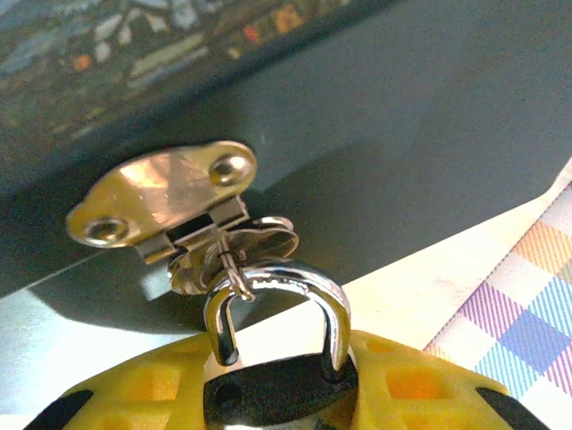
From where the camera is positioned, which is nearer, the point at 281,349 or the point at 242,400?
the point at 242,400

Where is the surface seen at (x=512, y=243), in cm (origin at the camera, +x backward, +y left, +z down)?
(-70.7, -45.0, 5.7)

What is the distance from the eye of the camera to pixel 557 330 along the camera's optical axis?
68.2 centimetres

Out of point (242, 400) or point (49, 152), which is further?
point (242, 400)

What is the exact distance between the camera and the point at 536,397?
2.149ft

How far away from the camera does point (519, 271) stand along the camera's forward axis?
75.8 cm

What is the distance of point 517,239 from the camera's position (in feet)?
2.35

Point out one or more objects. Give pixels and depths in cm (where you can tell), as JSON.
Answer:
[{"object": "padlock", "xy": [267, 396], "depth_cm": 6.6}, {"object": "brass hasp", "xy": [164, 201]}, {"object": "shackle", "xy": [332, 311]}]

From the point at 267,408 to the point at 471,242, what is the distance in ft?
1.94

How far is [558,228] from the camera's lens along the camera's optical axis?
75.4cm

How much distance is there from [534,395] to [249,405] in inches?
31.97

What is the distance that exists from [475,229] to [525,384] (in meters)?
0.35

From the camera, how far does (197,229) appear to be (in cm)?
6.0

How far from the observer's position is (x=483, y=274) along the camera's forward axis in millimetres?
705

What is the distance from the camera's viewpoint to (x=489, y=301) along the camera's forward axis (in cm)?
76.3

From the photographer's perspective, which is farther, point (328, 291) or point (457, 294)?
point (457, 294)

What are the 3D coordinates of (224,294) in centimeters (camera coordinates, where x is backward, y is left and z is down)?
(-6.5, 1.1, 1.4)
